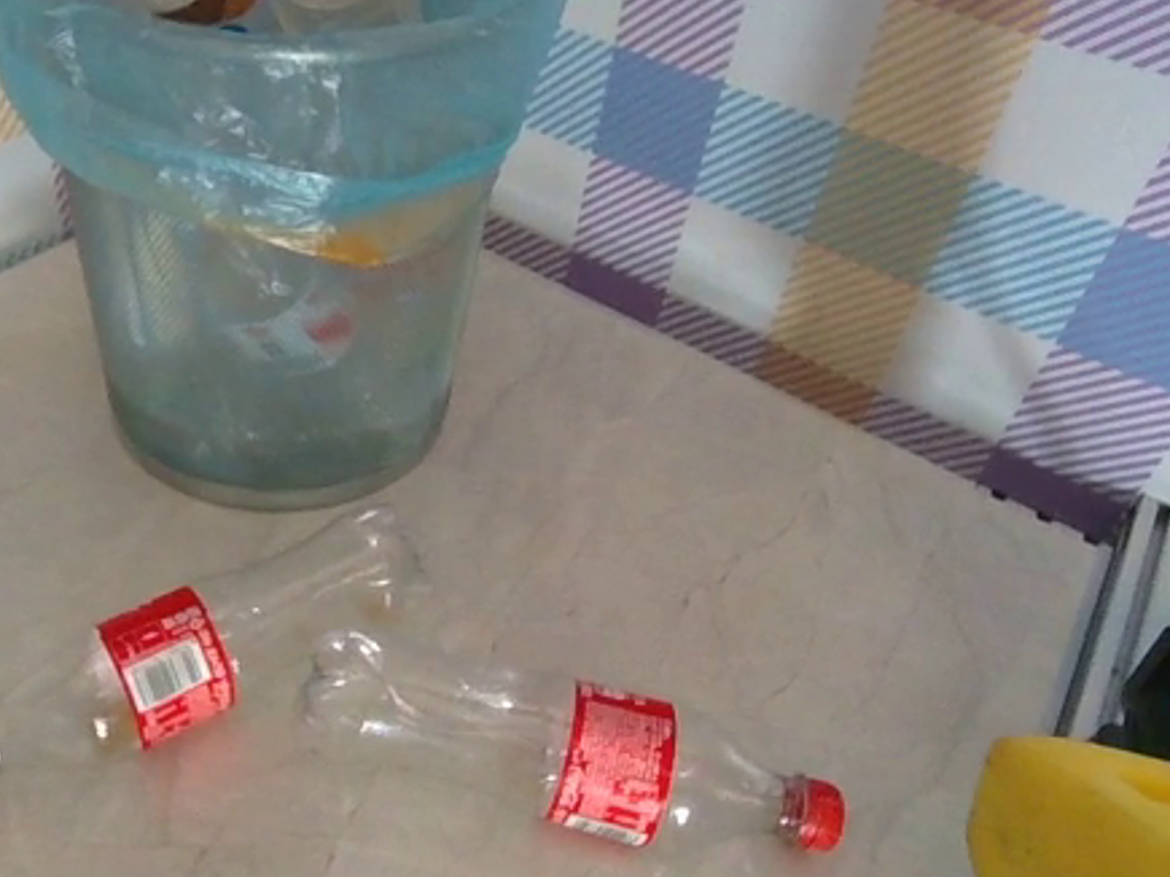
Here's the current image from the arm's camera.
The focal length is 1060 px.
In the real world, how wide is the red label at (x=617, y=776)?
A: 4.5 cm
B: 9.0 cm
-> A: 4.5 cm
